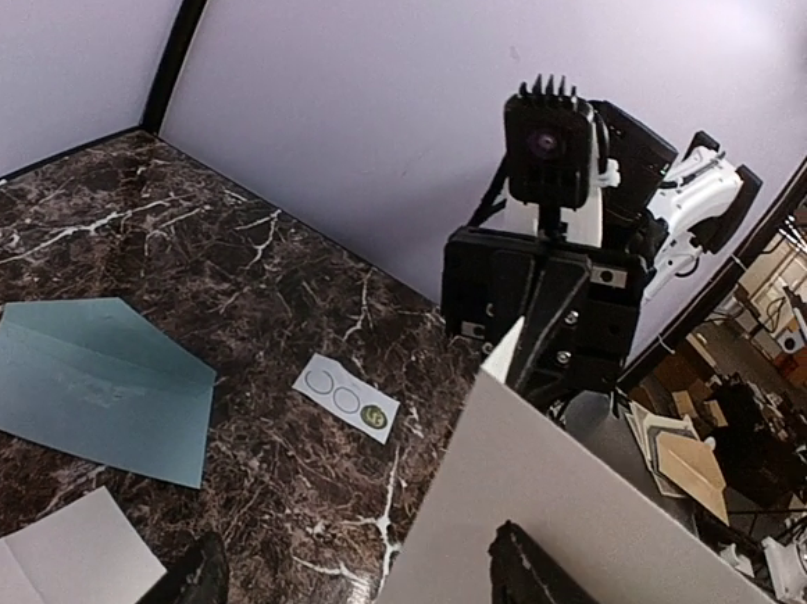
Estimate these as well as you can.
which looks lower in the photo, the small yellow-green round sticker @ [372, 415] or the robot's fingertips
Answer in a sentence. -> In the photo, the robot's fingertips appear lower than the small yellow-green round sticker @ [372, 415].
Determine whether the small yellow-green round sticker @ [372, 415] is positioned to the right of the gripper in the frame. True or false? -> True
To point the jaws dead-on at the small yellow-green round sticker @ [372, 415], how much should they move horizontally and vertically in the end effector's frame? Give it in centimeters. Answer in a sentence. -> In the gripper frame, pointing the fingers straight at the small yellow-green round sticker @ [372, 415] calls for a shift of 2.0 centimeters to the right and 23.7 centimeters down.
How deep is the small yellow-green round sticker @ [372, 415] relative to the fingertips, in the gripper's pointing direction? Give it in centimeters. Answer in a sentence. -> In the pointing direction, the distance still to close between the jaws and the small yellow-green round sticker @ [372, 415] is 35.6 centimeters.
